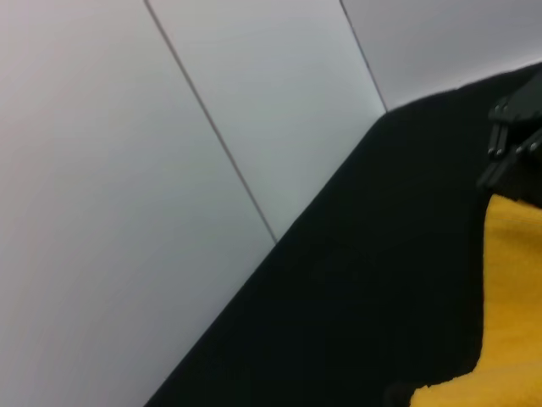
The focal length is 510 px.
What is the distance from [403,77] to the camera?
70.0 cm

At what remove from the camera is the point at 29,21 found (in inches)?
13.76

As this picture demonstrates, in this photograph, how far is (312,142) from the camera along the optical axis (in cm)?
56.8

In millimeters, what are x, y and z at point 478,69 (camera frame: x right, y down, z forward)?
(269, -173, 658)

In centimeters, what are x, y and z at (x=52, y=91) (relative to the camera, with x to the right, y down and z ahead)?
(-14.6, -7.8, 35.7)

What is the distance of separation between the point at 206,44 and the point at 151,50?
0.206 ft

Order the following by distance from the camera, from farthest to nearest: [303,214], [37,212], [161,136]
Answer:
1. [303,214]
2. [161,136]
3. [37,212]

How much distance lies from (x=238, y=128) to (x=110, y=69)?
0.443ft

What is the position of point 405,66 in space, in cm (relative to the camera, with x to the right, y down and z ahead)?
(18.6, -18.6, 69.1)

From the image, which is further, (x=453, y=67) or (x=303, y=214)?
(x=453, y=67)

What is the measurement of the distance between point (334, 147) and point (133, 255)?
0.29 m

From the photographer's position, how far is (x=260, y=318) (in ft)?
1.46

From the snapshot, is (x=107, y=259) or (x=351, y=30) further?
(x=351, y=30)

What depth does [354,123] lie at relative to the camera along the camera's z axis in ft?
2.07

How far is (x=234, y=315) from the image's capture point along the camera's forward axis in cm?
45.5

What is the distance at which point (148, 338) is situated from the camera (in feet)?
1.32

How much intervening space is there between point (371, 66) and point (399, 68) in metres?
0.04

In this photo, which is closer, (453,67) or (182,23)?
(182,23)

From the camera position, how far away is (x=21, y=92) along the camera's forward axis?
342 mm

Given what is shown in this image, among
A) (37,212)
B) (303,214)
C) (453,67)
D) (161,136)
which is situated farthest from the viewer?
(453,67)

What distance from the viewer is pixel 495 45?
63.9cm

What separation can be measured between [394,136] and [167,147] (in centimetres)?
34.5

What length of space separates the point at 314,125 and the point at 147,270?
0.26 meters
